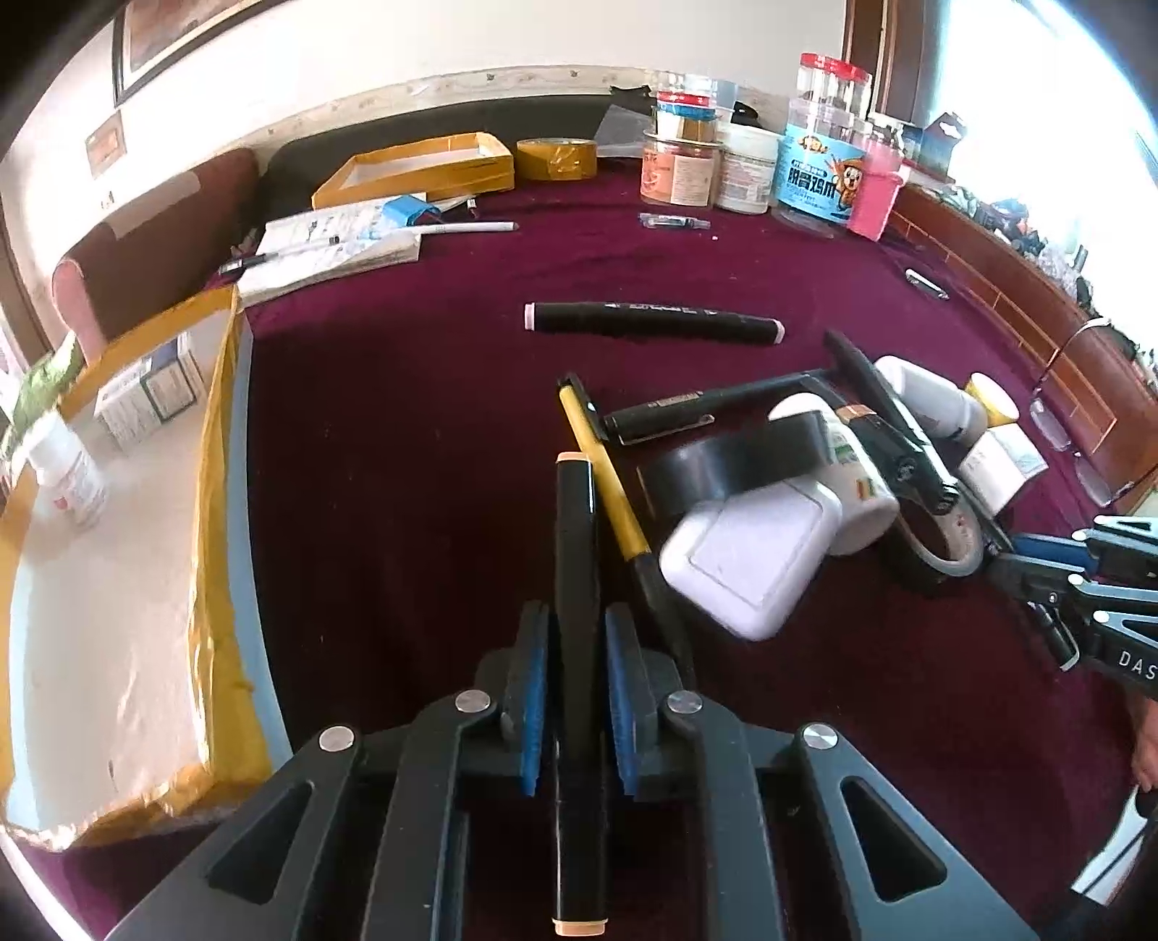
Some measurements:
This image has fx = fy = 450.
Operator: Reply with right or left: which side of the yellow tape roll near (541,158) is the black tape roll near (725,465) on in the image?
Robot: right
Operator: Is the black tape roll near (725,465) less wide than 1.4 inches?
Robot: yep
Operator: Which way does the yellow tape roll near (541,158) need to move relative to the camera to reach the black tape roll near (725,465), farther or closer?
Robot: closer
